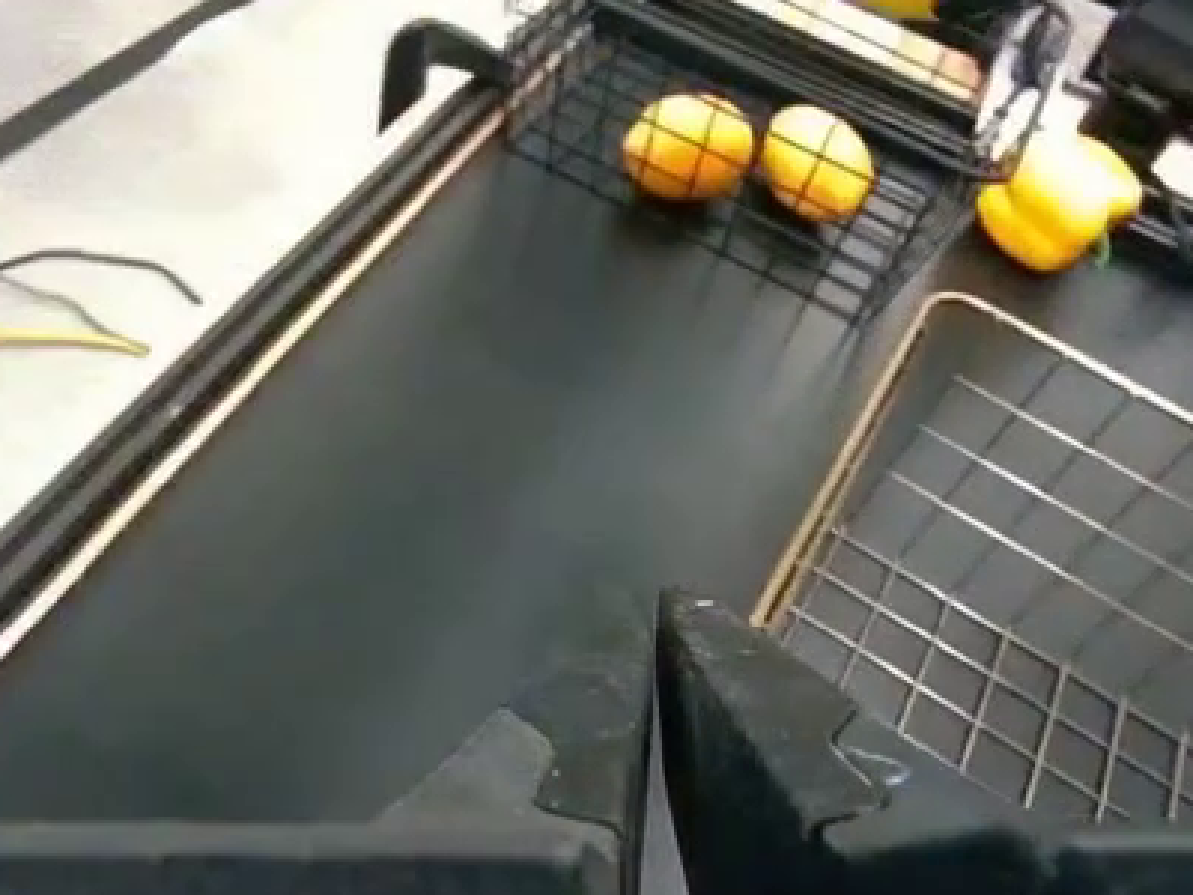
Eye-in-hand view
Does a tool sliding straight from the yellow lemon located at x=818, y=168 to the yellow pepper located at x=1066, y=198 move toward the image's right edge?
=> Yes.
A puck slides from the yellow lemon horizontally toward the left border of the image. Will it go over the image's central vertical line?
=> Yes.
